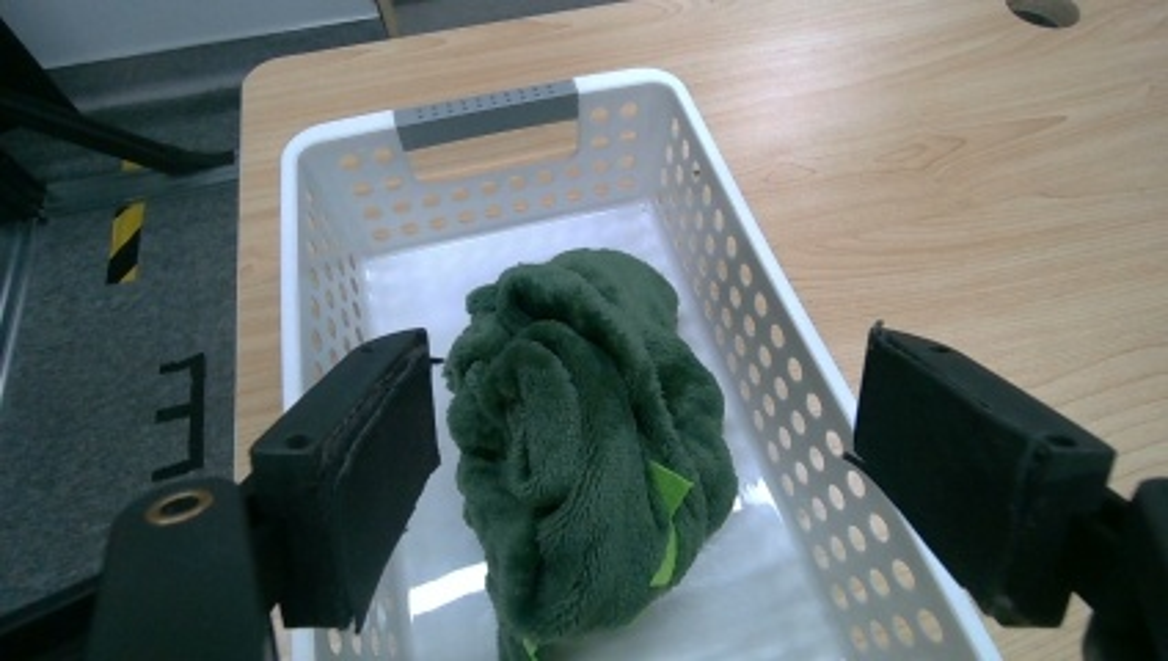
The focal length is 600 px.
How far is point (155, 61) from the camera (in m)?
1.226
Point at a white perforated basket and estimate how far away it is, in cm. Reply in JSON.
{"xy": [816, 585], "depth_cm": 22.4}
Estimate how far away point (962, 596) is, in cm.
15.8
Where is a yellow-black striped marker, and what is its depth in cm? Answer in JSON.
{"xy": [130, 213], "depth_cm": 109.9}
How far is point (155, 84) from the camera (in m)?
1.236
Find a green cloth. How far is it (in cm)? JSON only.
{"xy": [599, 483], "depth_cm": 15.7}
